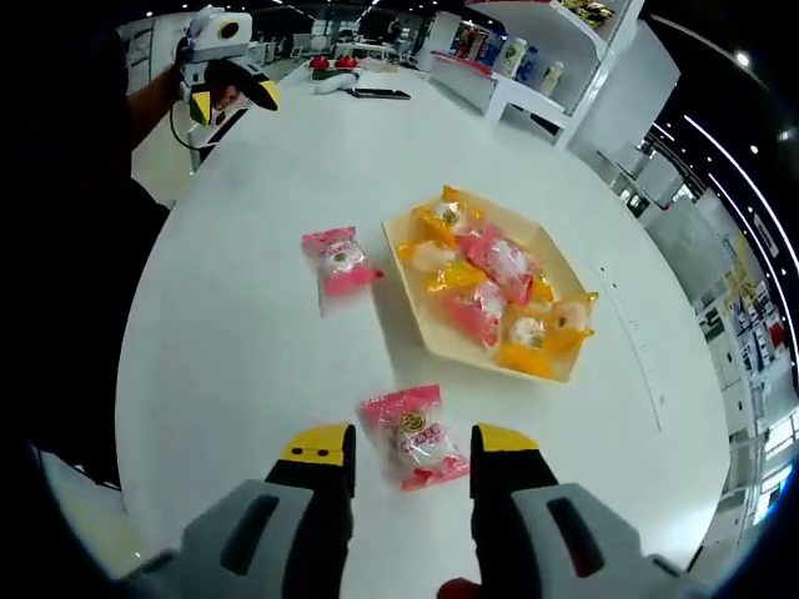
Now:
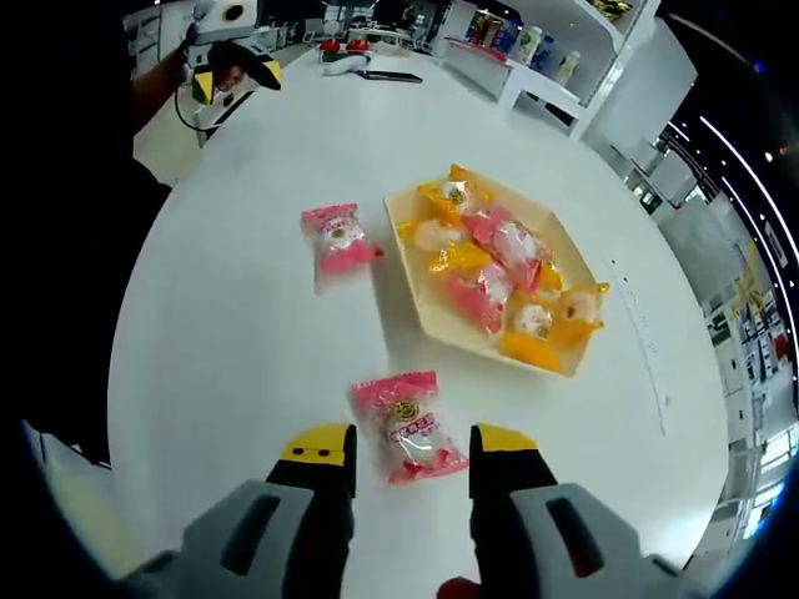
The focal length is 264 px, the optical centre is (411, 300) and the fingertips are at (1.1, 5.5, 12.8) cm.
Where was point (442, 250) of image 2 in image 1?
[439, 271]
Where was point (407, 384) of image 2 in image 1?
[413, 398]
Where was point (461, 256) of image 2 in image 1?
[456, 275]
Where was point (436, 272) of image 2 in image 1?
[434, 292]
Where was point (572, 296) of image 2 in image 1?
[563, 306]
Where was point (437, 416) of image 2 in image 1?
[442, 427]
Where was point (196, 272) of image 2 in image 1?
[199, 295]
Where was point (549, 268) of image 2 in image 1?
[540, 281]
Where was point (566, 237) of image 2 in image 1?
[555, 250]
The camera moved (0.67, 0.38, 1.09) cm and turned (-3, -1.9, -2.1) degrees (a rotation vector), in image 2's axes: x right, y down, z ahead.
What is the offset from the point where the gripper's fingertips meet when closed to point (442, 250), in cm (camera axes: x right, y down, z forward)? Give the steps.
Match in image 1: (439, 271)
Lens distortion: small
Without the rotation = (439, 271) rotated by (3, 1.9, 2.1) degrees = (449, 258)
Disparity in y = 258 - 250 = 8 px, too small to triangulate
Depth by eye: about 18.5 cm
Right of the camera = (x - centre x) * depth / focal length = (442 - 411) * 18.5 / 264 = 2.2 cm
Down from the camera = (y - centre y) * depth / focal length = (250 - 300) * 18.5 / 264 = -3.5 cm
From the fingertips = (right, down, depth) - fingertips = (2.2, -3.5, 18.5) - (1.1, 5.5, 12.8) = (1.1, -9.0, 5.7) cm
Between the fingers? no
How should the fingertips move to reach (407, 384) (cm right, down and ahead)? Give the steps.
Match in image 1: (413, 398)
Lens distortion: small
Without the rotation = (413, 398) rotated by (3, 1.9, 2.1) degrees = (418, 383)
Disparity in x = 418 - 407 = 11 px
Pixels from centre = 418 - 411 = 7 px
Depth = (focal length * move right - pixels from centre * move ahead) / disparity = (264 * 0.67 - 7 * 1.09) / 11 = (176.88 - 7.63) / 11 = 169.25 / 11 = 15.4 cm
Right of the camera: about -0.2 cm
Down from the camera: about 5.1 cm
From the fingertips = (right, down, depth) - fingertips = (-0.2, 5.1, 15.4) - (1.1, 5.5, 12.8) = (-1.3, -0.4, 2.6) cm
Between the fingers? no
